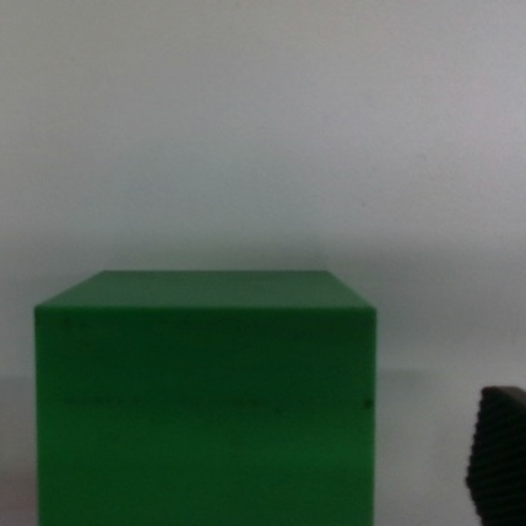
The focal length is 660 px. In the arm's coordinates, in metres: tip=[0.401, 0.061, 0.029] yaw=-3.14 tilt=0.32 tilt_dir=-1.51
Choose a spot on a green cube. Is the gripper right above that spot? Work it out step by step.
Green cube: at (205, 395)
Going straight down, the gripper lands at: (221, 444)
Gap right in the image: about -0.003 m
Gap up in the image: about 0.013 m
Image right, in the arm's axes = (cos(yaw), sin(yaw)) = (cos(-3.14), sin(-3.14)) = (-1.000, -0.002)
Image up, in the arm's axes = (-sin(yaw), cos(yaw)) = (0.002, -1.000)
Move = gap right * image right + gap up * image up = -0.003 * (-1.000, -0.002) + 0.013 * (0.002, -1.000) = (0.003, -0.013) m
New position = tip + move = (0.401, 0.061) + (0.003, -0.013) = (0.404, 0.048) m
Distance to move = sqrt(0.003^2 + (-0.013)^2) = 0.013 m
Lined up (within 0.02 m)? 0.013 < 0.02, so yes
